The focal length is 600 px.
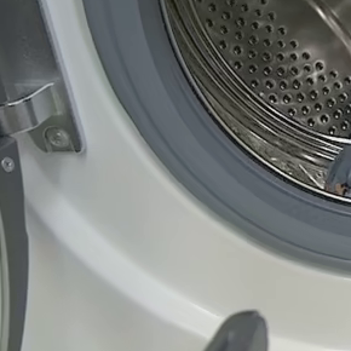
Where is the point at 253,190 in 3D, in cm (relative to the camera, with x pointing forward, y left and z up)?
(36.9, -4.5, -0.9)

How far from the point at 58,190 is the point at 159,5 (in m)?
0.12

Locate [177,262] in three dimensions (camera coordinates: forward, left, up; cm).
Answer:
(39.4, -0.1, -5.5)

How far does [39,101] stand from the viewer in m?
0.34

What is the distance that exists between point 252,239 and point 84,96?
0.12 metres

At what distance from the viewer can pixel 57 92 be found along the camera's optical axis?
0.35 m

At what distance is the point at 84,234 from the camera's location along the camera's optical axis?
0.39 metres

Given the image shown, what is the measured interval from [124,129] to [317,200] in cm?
12.9

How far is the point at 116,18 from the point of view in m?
0.32

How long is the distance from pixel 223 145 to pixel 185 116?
3.6 cm

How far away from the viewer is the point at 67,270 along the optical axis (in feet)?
1.31

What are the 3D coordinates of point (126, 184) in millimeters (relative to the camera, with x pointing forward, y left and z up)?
(374, 26, -6)

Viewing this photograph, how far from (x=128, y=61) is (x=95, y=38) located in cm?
1.8

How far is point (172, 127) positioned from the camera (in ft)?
1.15

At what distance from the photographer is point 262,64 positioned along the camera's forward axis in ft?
2.03

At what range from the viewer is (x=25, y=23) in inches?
12.90

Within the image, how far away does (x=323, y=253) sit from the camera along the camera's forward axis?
36.6cm
